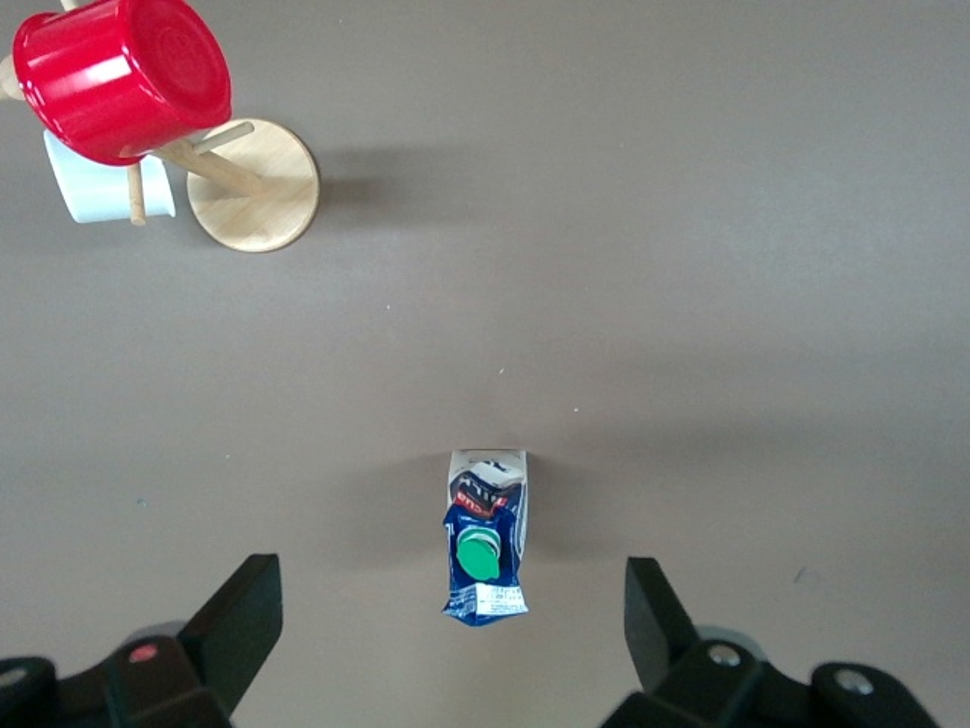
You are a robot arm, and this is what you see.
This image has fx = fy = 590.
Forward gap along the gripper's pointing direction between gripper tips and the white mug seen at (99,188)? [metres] 0.252 m
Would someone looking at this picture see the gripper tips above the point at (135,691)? yes
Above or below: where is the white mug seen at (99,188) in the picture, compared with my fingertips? above
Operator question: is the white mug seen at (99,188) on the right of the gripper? no
